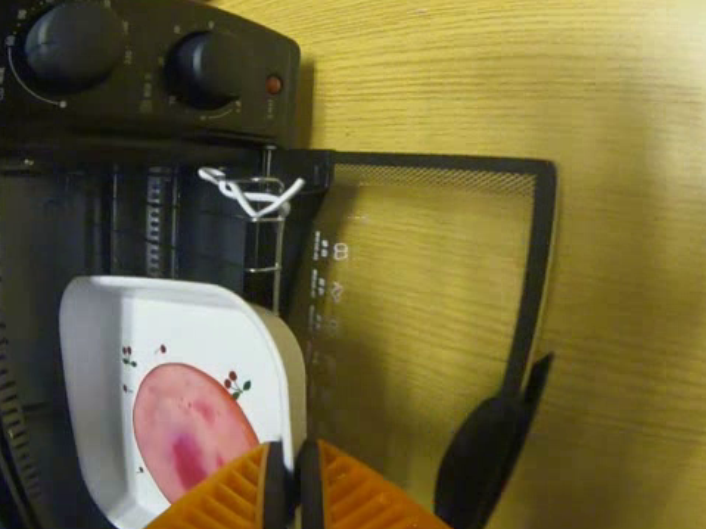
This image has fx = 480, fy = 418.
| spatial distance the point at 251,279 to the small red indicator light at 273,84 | 11 cm |
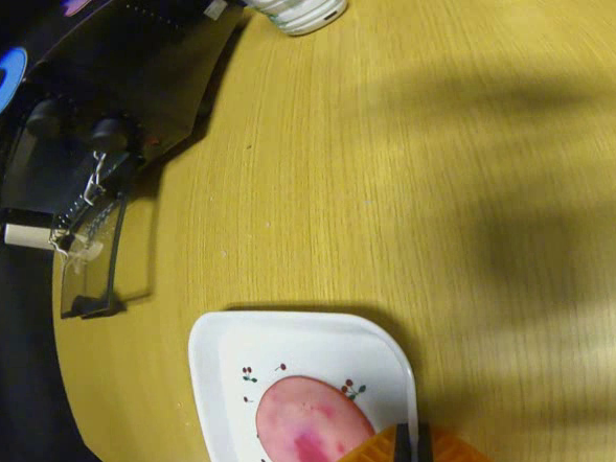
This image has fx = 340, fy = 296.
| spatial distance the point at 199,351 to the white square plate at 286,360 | 7 cm |
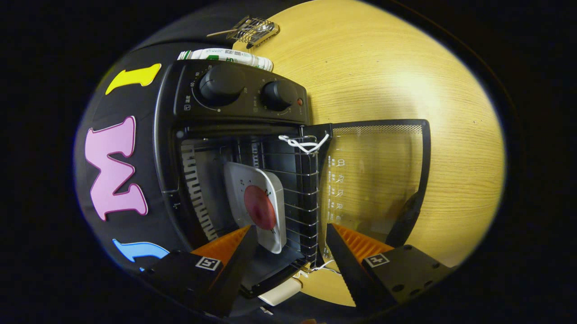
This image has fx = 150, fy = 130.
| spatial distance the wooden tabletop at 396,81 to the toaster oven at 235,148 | 29 cm |
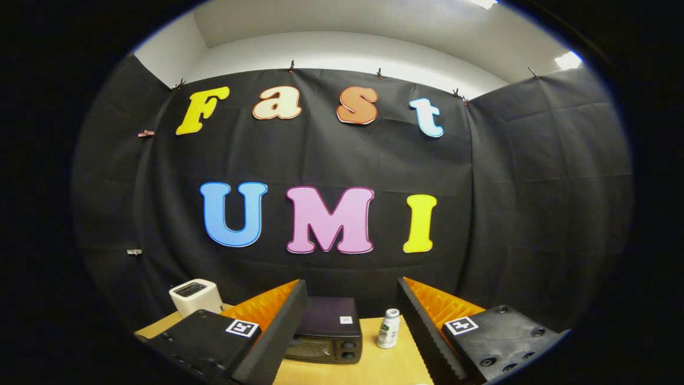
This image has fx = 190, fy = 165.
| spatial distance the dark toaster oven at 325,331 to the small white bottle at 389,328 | 19 cm |
